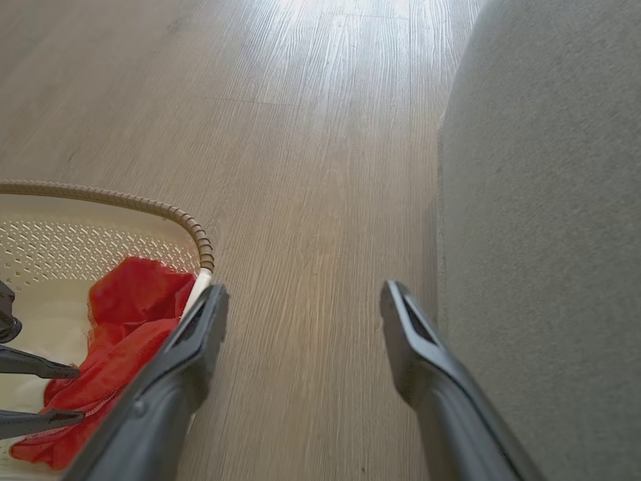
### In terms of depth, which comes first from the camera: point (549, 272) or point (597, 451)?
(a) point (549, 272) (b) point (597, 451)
(b) point (597, 451)

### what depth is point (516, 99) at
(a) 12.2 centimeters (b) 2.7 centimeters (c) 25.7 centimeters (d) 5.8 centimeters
(c) 25.7 centimeters

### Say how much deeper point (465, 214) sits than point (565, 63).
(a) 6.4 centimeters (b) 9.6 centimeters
(b) 9.6 centimeters

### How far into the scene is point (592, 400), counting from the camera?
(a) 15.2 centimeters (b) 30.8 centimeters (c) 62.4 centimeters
(a) 15.2 centimeters

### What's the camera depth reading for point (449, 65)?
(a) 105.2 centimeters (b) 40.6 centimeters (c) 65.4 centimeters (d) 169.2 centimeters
(c) 65.4 centimeters

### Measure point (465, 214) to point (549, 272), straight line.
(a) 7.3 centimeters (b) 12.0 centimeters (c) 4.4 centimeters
(b) 12.0 centimeters

